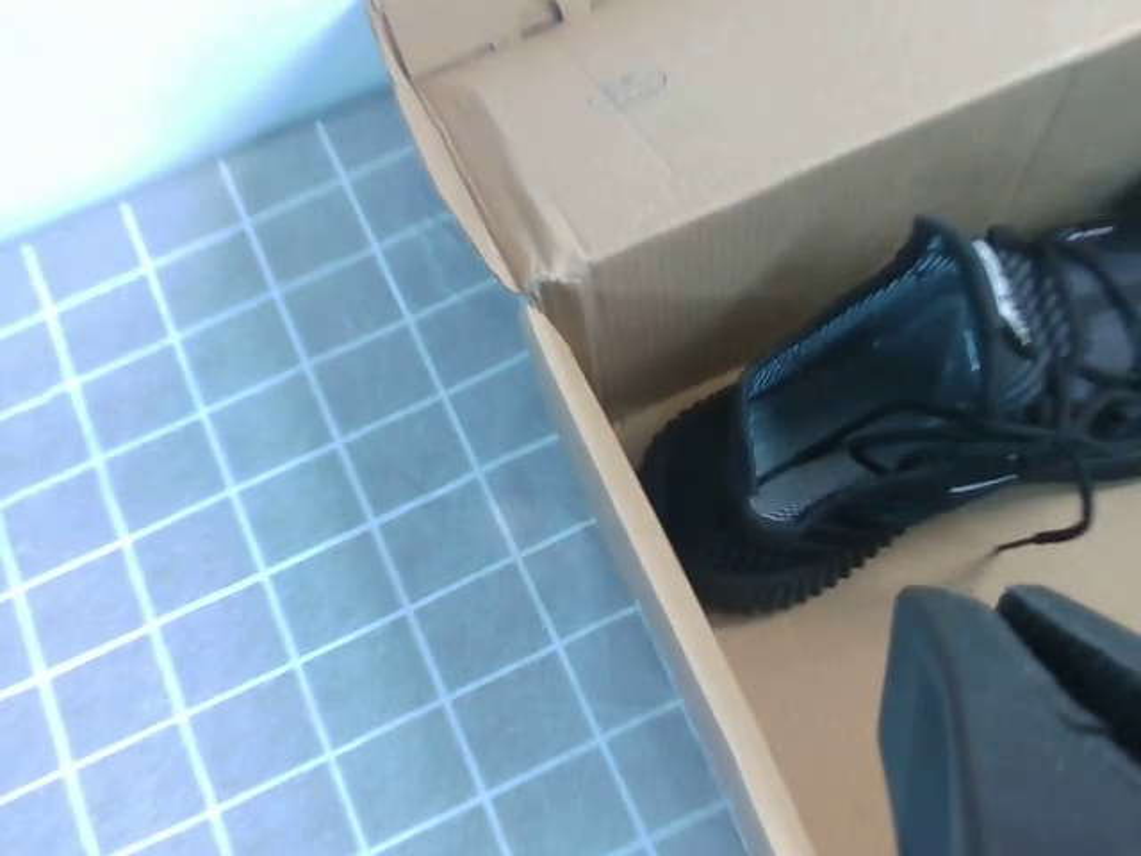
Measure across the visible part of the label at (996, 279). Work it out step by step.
Real size ≈ 3.7 cm
Opposite edges: (982, 242), (1022, 343)
Size in pixels = sqrt((1022 - 982)^2 + (343 - 242)^2) = 109 px
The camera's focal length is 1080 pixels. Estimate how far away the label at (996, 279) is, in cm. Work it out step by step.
Distance from the camera = focal length * real size / size in pixels = 1080 * 3.7 / 109 = 36.7 cm
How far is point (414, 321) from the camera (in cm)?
47.7
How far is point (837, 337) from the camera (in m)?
0.382
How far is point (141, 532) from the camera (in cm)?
46.1
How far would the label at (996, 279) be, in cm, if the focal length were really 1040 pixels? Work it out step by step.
Distance from the camera = focal length * real size / size in pixels = 1040 * 3.7 / 109 = 35.3 cm
